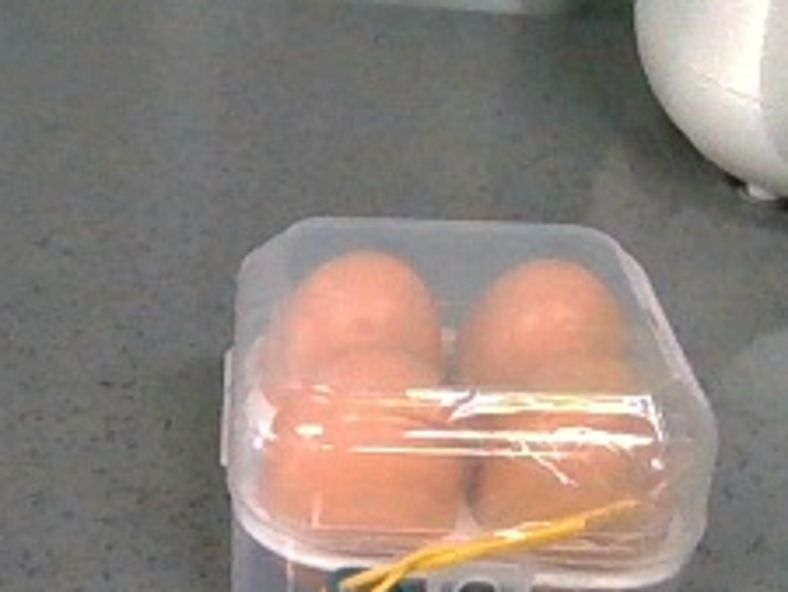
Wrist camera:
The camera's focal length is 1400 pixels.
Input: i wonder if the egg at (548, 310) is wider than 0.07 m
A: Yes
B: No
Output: B: No
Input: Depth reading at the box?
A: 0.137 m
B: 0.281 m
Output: B: 0.281 m
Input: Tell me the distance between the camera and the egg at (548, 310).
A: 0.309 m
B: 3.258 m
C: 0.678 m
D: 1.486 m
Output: A: 0.309 m
